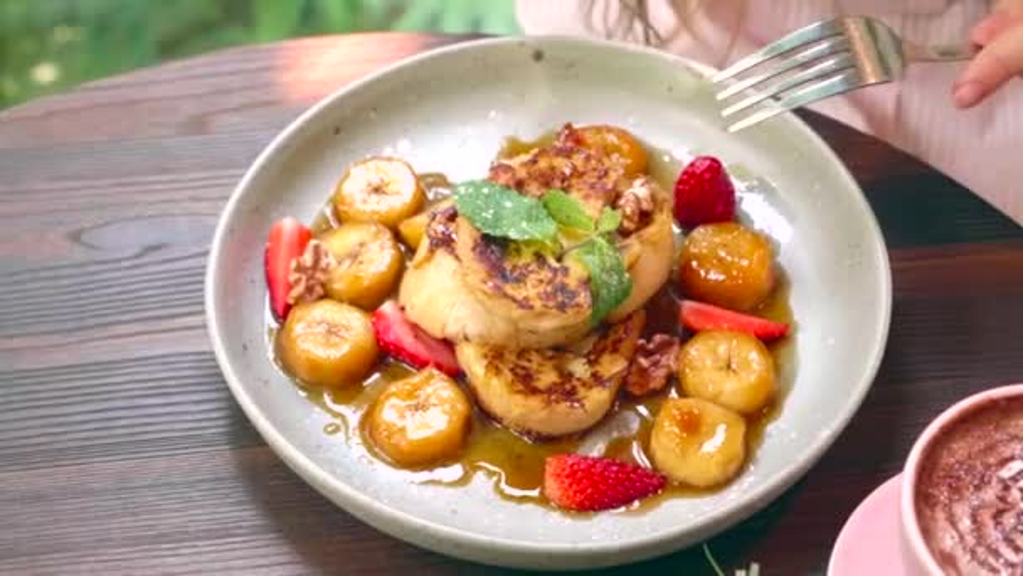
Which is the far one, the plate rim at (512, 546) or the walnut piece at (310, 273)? the walnut piece
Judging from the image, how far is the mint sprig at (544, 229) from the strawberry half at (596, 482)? 9.4 cm
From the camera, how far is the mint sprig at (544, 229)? 65.1 cm
